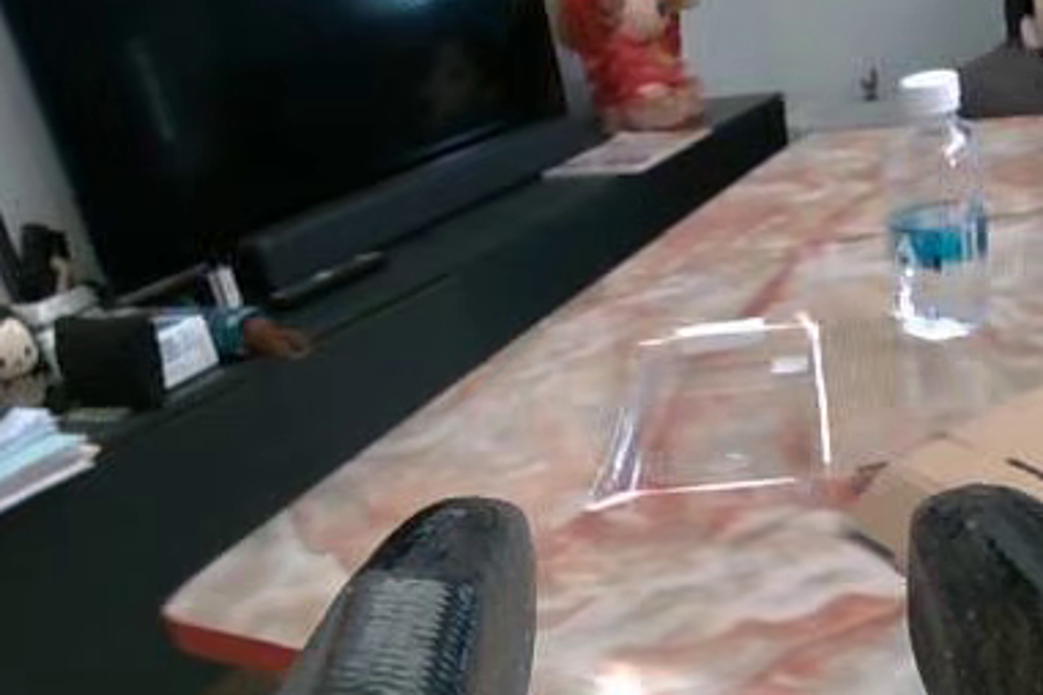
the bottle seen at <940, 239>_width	4.7 cm
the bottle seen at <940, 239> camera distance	57.5 cm
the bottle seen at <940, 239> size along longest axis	13.7 cm
